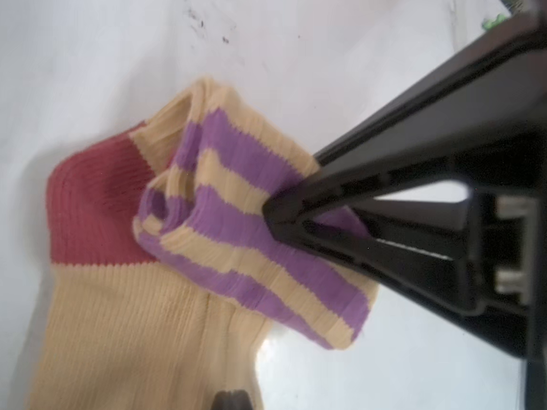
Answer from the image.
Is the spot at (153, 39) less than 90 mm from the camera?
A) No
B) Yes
A) No
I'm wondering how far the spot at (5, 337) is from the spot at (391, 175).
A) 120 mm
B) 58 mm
A) 120 mm
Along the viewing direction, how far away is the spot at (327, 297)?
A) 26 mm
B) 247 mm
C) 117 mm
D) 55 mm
C) 117 mm
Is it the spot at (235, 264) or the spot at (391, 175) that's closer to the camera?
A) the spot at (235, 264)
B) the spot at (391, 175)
B) the spot at (391, 175)
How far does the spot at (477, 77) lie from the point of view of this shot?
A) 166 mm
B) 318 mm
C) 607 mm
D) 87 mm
D) 87 mm
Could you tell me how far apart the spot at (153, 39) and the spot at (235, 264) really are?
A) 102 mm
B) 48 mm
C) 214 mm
A) 102 mm
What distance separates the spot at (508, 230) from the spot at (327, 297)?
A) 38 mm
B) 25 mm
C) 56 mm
C) 56 mm
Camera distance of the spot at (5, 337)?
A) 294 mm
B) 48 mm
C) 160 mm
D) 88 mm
D) 88 mm
